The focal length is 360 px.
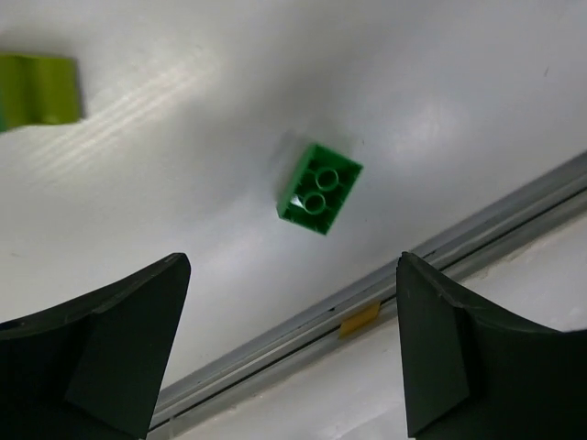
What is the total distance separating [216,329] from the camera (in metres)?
0.264

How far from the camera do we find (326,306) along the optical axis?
270mm

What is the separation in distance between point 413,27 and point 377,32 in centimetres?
2.1

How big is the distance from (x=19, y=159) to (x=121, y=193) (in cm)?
5.5

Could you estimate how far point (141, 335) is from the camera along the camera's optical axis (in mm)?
107

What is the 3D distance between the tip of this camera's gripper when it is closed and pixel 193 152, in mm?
100

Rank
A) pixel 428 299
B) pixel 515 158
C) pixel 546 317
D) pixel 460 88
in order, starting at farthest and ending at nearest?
pixel 546 317
pixel 515 158
pixel 460 88
pixel 428 299

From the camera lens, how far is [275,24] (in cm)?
19.1

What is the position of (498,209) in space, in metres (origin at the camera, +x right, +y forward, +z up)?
(0.148, 0.257, 0.010)

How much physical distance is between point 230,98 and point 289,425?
27.1 centimetres

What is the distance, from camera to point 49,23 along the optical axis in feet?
0.579

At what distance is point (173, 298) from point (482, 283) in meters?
0.238

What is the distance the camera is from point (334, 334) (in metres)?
0.282

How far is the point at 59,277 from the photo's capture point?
0.755 feet

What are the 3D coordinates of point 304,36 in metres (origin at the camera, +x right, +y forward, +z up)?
(0.006, 0.195, 0.102)

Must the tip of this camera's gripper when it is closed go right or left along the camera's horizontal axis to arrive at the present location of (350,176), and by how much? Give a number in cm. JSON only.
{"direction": "right", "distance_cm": 3.9}

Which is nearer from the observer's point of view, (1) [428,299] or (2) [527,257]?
(1) [428,299]

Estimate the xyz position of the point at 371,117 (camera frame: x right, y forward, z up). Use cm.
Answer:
(4.8, 21.8, 6.4)

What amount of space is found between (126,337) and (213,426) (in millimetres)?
239

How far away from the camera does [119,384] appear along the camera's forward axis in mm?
95

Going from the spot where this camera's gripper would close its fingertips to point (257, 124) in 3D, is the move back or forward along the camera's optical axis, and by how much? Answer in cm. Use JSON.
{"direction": "forward", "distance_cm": 6.1}

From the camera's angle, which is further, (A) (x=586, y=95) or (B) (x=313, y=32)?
(A) (x=586, y=95)

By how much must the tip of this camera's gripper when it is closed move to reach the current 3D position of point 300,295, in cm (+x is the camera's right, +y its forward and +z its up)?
(1.1, 11.3, -3.6)

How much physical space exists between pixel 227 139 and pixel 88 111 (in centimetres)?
7.6

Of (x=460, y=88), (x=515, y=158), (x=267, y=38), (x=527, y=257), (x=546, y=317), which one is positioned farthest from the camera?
(x=546, y=317)

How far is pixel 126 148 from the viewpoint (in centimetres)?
20.5

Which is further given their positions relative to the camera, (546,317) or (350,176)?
(546,317)
